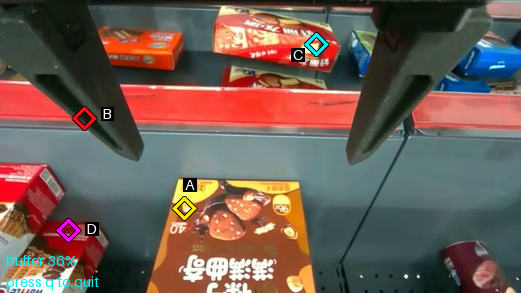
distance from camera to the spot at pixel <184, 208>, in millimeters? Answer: ~269mm.
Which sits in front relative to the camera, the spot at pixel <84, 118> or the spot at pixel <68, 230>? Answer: The spot at pixel <84, 118>.
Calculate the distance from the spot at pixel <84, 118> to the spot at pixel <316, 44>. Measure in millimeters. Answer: ~499mm.
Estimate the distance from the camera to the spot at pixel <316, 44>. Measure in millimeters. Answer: ~520mm.
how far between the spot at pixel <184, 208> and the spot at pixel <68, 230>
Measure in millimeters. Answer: ~203mm.
